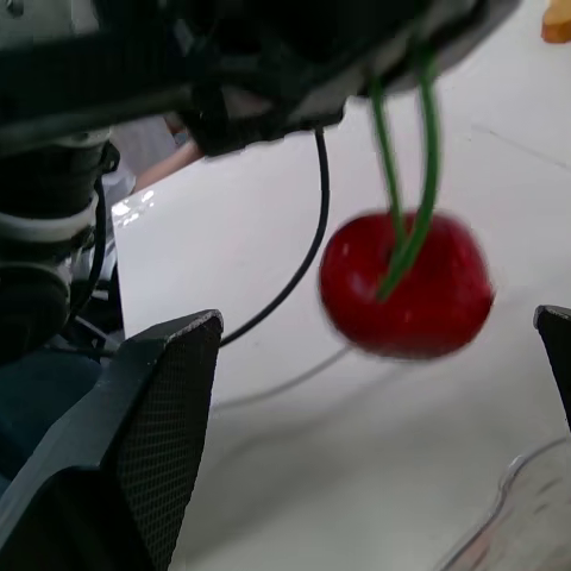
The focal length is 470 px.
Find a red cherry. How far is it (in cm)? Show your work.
Position in the image: (437, 309)
Endpoints: (320, 286), (490, 286)
Apparent size = 490 − 320 = 170 px
True size ≈ 2.9 cm
Distance from the camera = focal length × true size ÷ apparent size = 470 × 2.9 ÷ 170 = 8.0 cm
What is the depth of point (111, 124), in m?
0.090
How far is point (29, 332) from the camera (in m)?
0.242
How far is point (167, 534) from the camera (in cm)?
6.8
